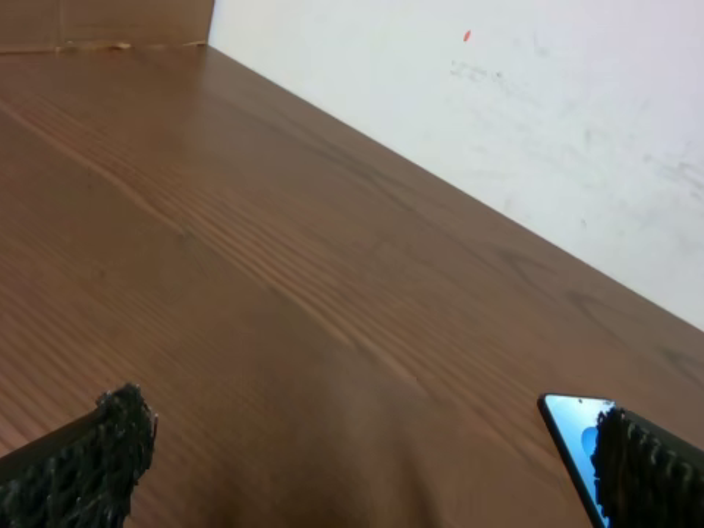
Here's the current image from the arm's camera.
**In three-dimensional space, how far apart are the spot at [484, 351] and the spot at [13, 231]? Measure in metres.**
0.345 metres

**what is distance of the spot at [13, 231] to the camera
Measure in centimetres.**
The spot at [13, 231] sits about 31.3 centimetres away.

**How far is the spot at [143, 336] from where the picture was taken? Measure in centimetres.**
I'd estimate 28.5 centimetres.

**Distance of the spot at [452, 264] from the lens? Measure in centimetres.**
Roughly 46.9 centimetres.

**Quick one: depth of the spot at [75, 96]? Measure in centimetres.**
The camera is 46.7 centimetres from the spot at [75, 96].

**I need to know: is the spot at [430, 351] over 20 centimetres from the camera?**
yes

